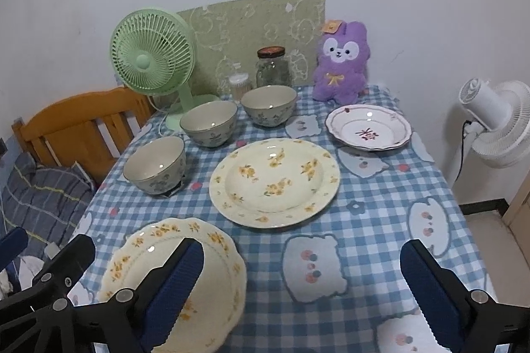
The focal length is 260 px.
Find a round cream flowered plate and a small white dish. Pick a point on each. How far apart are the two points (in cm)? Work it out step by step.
Round cream flowered plate: pixel (274, 182), depth ≈ 43.5 cm
Small white dish: pixel (151, 161), depth ≈ 43.7 cm
Gap in the image plane ≈ 24.6 cm
Depth gap = 43.7 - 43.5 = 0.2 cm
Distance = √(gap in the image plane² + depth gap²) = √(24.6² + 0.2²) = 24.6 cm
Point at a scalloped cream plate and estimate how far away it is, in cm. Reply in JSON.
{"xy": [213, 307], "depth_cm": 26.7}
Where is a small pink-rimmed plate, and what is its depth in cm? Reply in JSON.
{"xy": [367, 127], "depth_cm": 54.8}
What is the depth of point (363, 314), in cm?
26.3
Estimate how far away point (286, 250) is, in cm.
34.0
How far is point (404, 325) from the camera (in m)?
0.245
